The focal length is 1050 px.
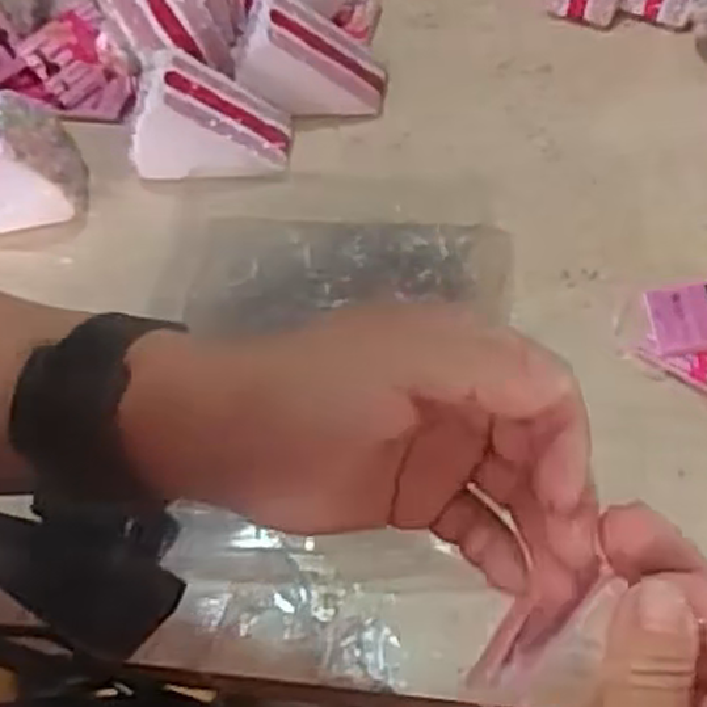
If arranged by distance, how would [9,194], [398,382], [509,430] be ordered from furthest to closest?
1. [9,194]
2. [509,430]
3. [398,382]

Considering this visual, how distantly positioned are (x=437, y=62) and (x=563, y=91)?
0.296ft

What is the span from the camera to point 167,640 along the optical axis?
503mm

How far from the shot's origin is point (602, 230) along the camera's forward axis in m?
0.61

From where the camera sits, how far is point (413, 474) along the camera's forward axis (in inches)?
13.79

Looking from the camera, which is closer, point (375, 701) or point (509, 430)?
point (509, 430)

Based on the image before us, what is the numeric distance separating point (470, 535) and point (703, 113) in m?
0.42

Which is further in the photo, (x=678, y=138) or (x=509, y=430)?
(x=678, y=138)

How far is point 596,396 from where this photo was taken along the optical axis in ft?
1.81

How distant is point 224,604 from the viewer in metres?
0.51

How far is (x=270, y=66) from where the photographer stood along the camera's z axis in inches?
26.27

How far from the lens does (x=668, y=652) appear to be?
0.27 metres

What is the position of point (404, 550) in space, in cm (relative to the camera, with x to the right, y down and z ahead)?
(2.6, 9.4, 51.0)

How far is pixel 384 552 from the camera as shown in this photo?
51.2 cm

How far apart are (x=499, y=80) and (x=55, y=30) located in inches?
11.64

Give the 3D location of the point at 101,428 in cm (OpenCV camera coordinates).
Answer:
(-7.9, 2.3, 35.2)

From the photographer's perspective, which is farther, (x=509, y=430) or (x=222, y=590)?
(x=222, y=590)

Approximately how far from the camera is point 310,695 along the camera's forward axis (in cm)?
48.8

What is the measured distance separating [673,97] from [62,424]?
1.558 ft

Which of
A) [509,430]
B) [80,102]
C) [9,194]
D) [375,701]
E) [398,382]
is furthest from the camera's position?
[80,102]

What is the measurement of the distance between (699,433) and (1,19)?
1.733ft

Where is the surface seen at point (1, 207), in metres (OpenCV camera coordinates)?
(-0.201, -0.086, 0.644)

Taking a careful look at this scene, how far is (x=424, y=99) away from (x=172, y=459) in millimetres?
417
